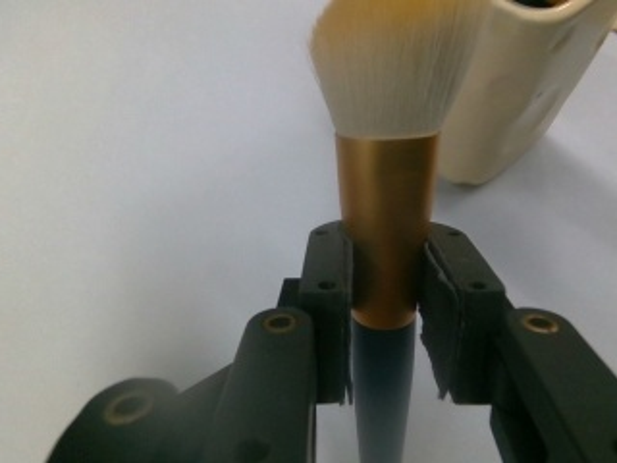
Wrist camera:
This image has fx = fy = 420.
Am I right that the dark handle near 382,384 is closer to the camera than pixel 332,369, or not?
No.
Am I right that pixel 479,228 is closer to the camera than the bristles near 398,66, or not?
No.
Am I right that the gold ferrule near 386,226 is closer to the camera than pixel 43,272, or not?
Yes.
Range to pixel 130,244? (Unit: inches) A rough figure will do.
About 9 inches.
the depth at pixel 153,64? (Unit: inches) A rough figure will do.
About 11 inches.
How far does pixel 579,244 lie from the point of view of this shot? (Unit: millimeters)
About 208 millimeters.
